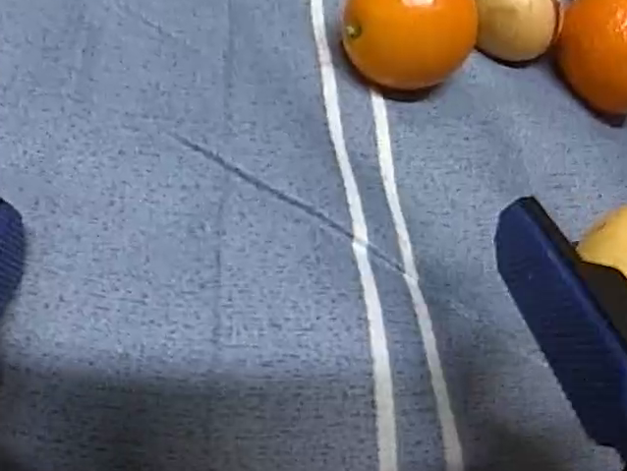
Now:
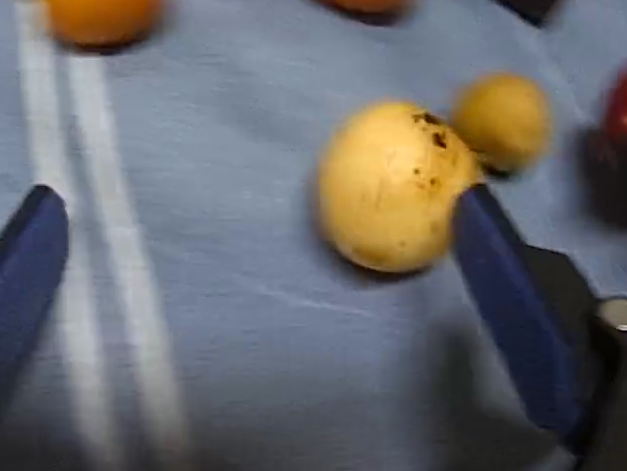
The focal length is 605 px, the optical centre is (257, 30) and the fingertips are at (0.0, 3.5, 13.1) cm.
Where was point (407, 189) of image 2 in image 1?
out of view
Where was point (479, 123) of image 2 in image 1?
out of view
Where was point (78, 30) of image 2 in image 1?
[384, 72]
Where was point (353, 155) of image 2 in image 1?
[609, 246]
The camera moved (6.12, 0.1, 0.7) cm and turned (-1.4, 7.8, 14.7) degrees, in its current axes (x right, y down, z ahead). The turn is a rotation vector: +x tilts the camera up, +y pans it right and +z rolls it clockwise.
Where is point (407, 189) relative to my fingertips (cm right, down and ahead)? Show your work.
Match in image 1: out of view, so can't triangulate
Depth ≈ 11.6 cm
Right of the camera ≈ 3.0 cm
Down from the camera ≈ 3.2 cm
Offset = (right, down, depth) − fingertips = (3.0, 3.2, 11.6) − (0.0, 3.5, 13.1) = (3.0, -0.3, -1.5) cm
Is that point where the fingertips would close? maybe
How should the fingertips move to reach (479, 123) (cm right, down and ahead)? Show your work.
Match in image 1: out of view, so can't triangulate
Depth ≈ 15.2 cm
Right of the camera ≈ 5.9 cm
Down from the camera ≈ 2.5 cm
Offset = (right, down, depth) − fingertips = (5.9, 2.5, 15.2) − (0.0, 3.5, 13.1) = (5.9, -1.0, 2.1) cm
Is that point where the fingertips would close? no
